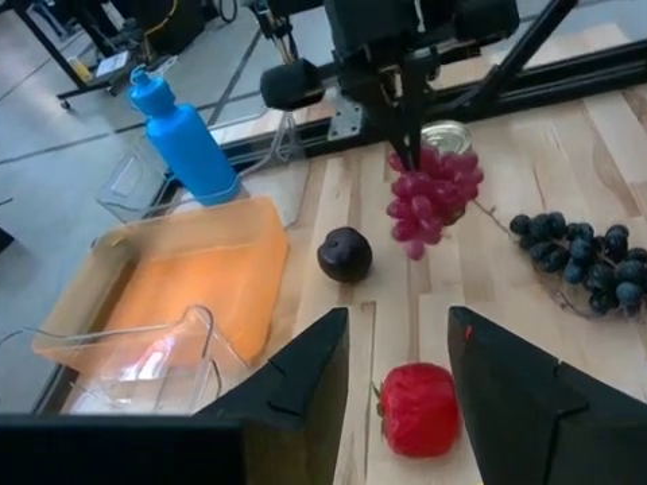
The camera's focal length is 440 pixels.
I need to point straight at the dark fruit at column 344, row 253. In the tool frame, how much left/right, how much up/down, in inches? 1.1 inches to the left, then 4.1 inches down
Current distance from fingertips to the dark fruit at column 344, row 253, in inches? 13.3 inches
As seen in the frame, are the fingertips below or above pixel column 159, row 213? below
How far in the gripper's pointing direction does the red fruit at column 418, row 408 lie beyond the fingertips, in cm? 15.0 centimetres
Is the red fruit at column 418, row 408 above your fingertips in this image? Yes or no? no
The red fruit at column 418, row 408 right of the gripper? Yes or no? yes
